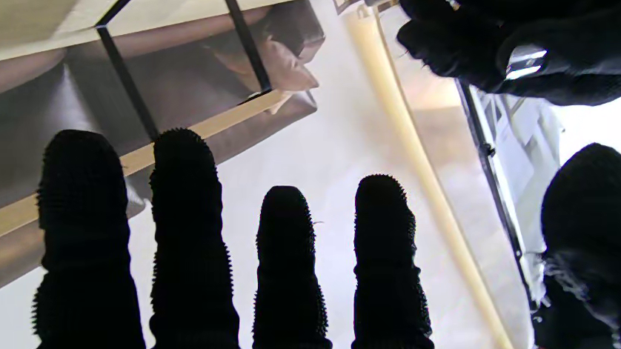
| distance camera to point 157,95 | 21.3 in |
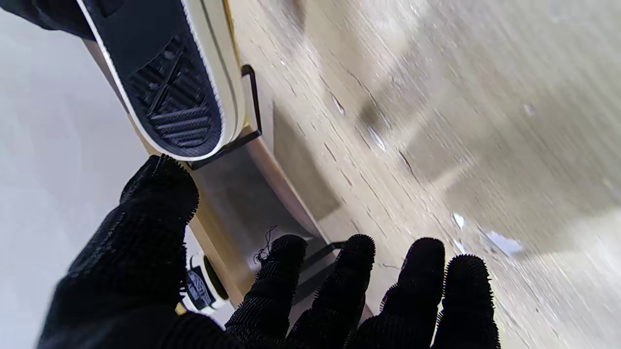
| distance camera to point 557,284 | 4.4 in |
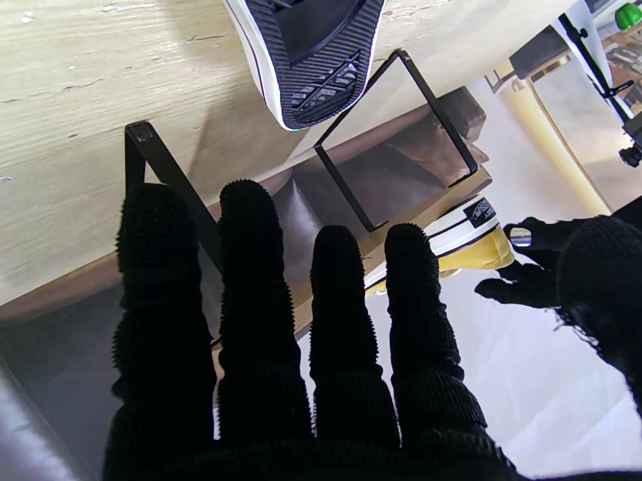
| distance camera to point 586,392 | 24.4 in |
